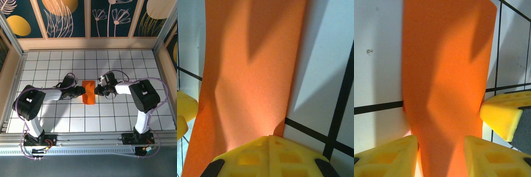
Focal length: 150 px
Question: Determine the lateral and vertical displacement of the end effector required to align it with the paper at x=446, y=73 in the gripper's own frame. Answer in inches. Just the number. Positive means right and down.
Answer: 0.2, -1.3

Question: Would the hand remain short of the paper at x=446, y=73 following a 1.1 inches forward move along its axis? Answer yes or no.
Answer: Yes

